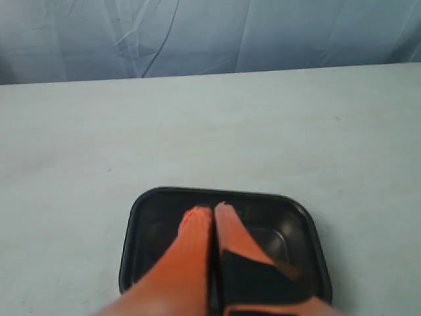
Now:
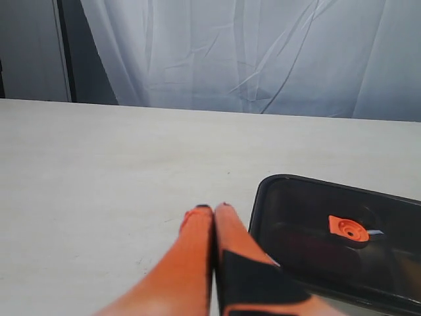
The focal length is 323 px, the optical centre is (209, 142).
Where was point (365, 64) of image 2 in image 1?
[245, 14]
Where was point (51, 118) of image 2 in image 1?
out of view
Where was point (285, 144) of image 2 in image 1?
[168, 122]
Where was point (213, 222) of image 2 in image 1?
on the gripper
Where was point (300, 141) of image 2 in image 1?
[182, 114]
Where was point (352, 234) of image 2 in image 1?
hidden
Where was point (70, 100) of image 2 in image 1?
out of view
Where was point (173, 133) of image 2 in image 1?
[44, 125]
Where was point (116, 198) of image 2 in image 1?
out of view
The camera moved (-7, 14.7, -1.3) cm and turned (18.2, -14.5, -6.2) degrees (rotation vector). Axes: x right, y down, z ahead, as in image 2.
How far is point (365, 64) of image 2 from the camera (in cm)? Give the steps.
Same point in image 1: (245, 14)
Lens distortion: small
Corrected for the turn = (245, 14) rotated by (-18.2, 14.5, 6.2) degrees = (335, 128)
Shift in y = 128 - 64 = 64 px
Pixels from centre = 128 - 142 = -14 px
Depth = (focal length · move down - pixels from centre · move ahead) / shift = (323 · 14.7 - (-14) · (-1.3)) / 64 = (4748.1 - 18.2) / 64 = 4729.9 / 64 = 73.9 cm
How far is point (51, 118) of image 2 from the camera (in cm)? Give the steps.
Same point in image 1: out of view, so can't triangulate
Depth ≈ 60.2 cm
